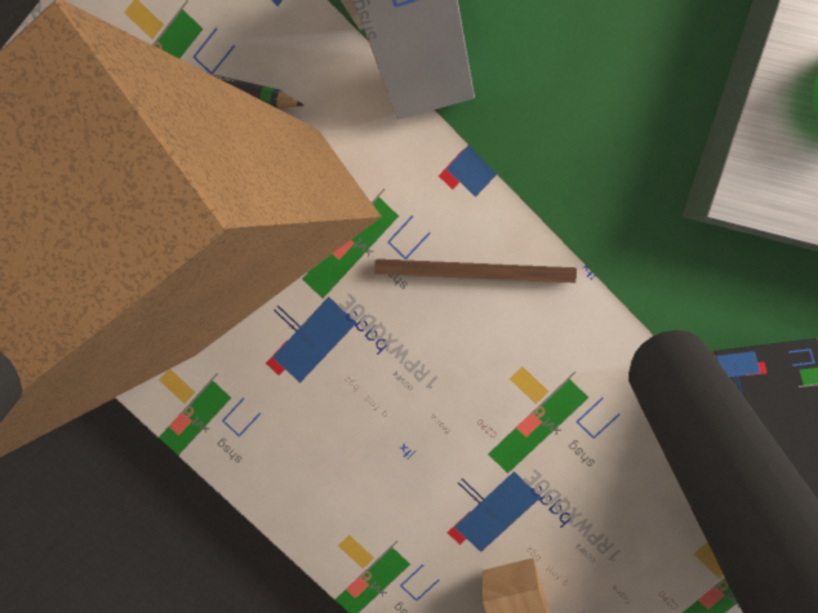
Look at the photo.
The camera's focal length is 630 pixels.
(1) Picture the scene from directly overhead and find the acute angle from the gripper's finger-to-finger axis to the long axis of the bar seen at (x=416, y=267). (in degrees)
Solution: 3
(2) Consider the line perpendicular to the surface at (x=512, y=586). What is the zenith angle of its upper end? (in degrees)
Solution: 90
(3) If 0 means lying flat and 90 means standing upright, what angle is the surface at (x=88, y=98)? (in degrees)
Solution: 0
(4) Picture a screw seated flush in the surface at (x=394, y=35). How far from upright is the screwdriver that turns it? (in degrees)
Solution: 61
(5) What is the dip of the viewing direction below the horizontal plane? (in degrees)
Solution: 79
